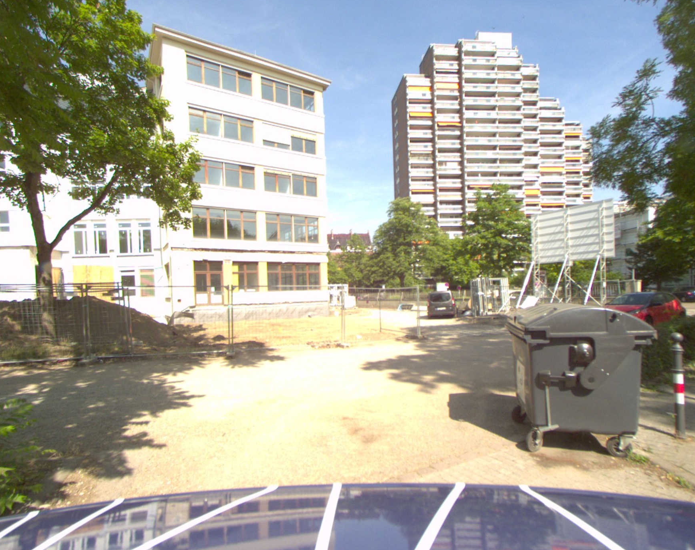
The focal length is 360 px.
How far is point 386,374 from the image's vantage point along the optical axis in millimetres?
7906

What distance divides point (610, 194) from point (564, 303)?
19.8 meters

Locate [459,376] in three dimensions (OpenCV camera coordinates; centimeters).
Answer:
(231, 211, 745)

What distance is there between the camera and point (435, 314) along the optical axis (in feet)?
74.7

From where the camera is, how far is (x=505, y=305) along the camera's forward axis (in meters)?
26.7

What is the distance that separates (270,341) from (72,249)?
27.5m

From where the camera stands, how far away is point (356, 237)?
53317mm

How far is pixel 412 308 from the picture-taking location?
3641cm

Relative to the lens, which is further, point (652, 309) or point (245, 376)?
point (652, 309)

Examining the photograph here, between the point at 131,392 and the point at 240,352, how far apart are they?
4431 millimetres

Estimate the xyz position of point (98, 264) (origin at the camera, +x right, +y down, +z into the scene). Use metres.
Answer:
(-21.74, -0.91, 31.24)

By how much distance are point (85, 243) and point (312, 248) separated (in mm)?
19795

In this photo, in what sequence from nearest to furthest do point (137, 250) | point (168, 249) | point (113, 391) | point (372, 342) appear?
point (113, 391) → point (372, 342) → point (168, 249) → point (137, 250)

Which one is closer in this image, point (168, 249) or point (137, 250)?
point (168, 249)

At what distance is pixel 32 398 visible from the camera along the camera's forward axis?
21.0 ft

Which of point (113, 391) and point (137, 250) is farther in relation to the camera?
point (137, 250)

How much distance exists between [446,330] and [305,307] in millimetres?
16866

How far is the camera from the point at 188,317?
26.7 m

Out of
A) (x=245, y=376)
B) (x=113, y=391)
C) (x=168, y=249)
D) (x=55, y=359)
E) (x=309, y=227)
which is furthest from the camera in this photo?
(x=309, y=227)

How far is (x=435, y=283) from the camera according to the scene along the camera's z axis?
79.3m

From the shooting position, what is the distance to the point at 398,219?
41721 millimetres

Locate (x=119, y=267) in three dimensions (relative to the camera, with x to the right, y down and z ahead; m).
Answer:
(-20.17, -0.64, 31.73)

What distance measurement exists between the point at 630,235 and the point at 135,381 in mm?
62423
